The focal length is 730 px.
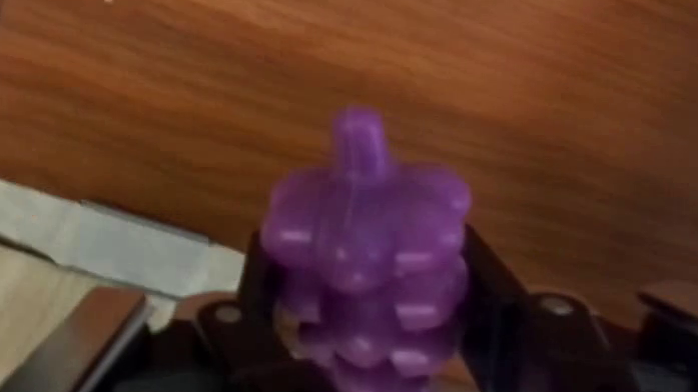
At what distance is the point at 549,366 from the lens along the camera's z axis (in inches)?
4.19

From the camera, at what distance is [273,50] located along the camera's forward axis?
0.809 ft

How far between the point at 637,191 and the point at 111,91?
18.9 cm

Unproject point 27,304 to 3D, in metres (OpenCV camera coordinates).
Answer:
(-0.115, 0.039, 0.251)

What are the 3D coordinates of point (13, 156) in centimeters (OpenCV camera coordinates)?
(-12.0, -1.4, 25.0)

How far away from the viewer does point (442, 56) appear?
0.831ft

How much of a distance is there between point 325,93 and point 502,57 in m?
0.060

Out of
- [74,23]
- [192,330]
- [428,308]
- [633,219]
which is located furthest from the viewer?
[633,219]

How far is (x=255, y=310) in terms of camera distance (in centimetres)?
12.6

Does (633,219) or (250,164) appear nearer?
(250,164)

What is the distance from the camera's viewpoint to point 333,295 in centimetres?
14.4

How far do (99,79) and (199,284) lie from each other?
0.276 feet

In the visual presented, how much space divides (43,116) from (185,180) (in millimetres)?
55

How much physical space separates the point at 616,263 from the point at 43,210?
21.3 cm

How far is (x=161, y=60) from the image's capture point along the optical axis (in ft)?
0.799

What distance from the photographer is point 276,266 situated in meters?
0.148

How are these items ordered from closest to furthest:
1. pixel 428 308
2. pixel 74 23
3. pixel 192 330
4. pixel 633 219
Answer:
pixel 192 330, pixel 428 308, pixel 74 23, pixel 633 219

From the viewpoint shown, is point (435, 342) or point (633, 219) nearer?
point (435, 342)

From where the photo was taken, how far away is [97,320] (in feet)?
0.380

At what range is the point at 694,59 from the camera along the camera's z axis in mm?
262

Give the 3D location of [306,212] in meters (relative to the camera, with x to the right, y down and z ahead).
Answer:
(-0.009, 0.003, 0.147)

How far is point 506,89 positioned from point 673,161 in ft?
0.215
